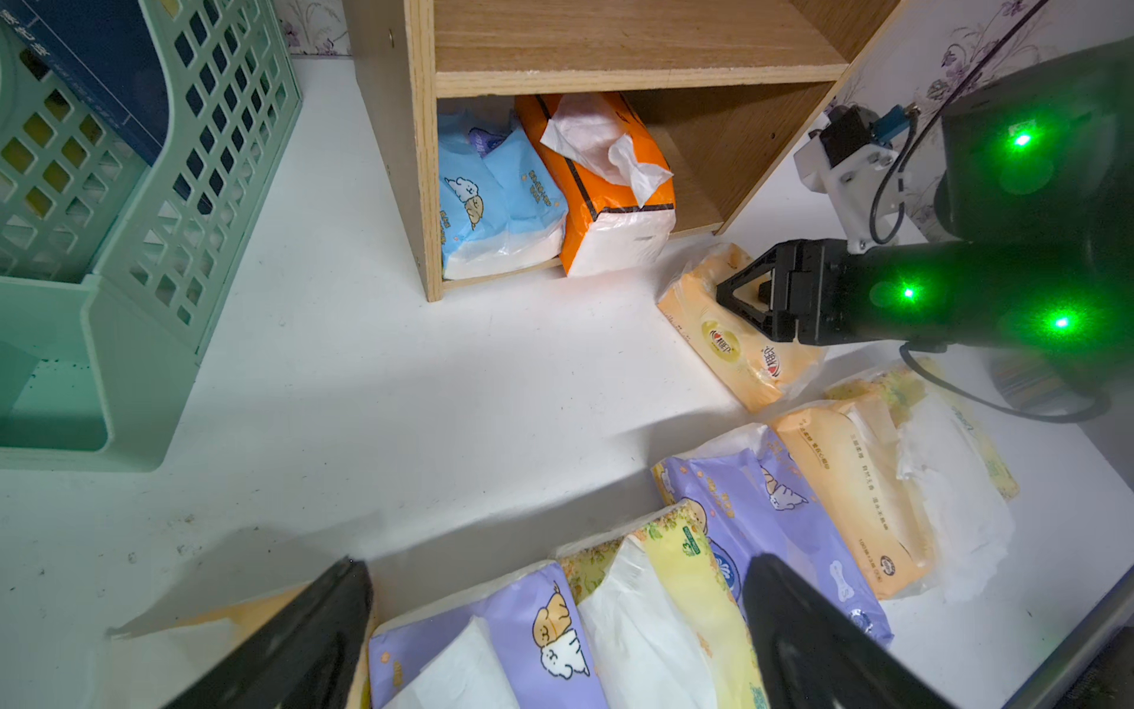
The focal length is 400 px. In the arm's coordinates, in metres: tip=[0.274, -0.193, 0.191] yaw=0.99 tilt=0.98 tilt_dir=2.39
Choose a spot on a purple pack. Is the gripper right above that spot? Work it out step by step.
Purple pack: at (762, 510)
Going straight down, the gripper lands at: (499, 577)
Gap right in the picture ~ 0.164 m
Gap up in the picture ~ 0.036 m
Picture right, in the arm's axes = (cos(yaw), sin(yaw)) = (cos(0.99), sin(0.99)) = (0.549, 0.836)
Picture up, in the arm's axes = (-sin(yaw), cos(yaw)) = (-0.836, 0.549)
Move = gap right * picture right + gap up * picture up = 0.164 * (0.549, 0.836) + 0.036 * (-0.836, 0.549) = (0.060, 0.157) m
New position = tip + move = (0.274, -0.193) + (0.060, 0.157) = (0.334, -0.036) m
Length of the move = sqrt(0.060**2 + 0.157**2) = 0.168 m
Lined up (within 0.02 m)? 0.168 >= 0.02, so no
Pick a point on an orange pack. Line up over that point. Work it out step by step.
Orange pack: at (604, 210)
Going straight down, the gripper lands at: (499, 577)
Gap right in the picture ~ 0.056 m
Gap up in the picture ~ 0.221 m
Picture right, in the arm's axes = (cos(yaw), sin(yaw)) = (cos(0.99), sin(0.99)) = (0.549, 0.836)
Picture up, in the arm's axes = (-sin(yaw), cos(yaw)) = (-0.836, 0.549)
Move = gap right * picture right + gap up * picture up = 0.056 * (0.549, 0.836) + 0.221 * (-0.836, 0.549) = (-0.154, 0.168) m
New position = tip + move = (0.274, -0.193) + (-0.154, 0.168) = (0.120, -0.025) m
Length of the move = sqrt((-0.154)**2 + 0.168**2) = 0.228 m
Lined up already (within 0.02 m)? 0.228 >= 0.02, so no
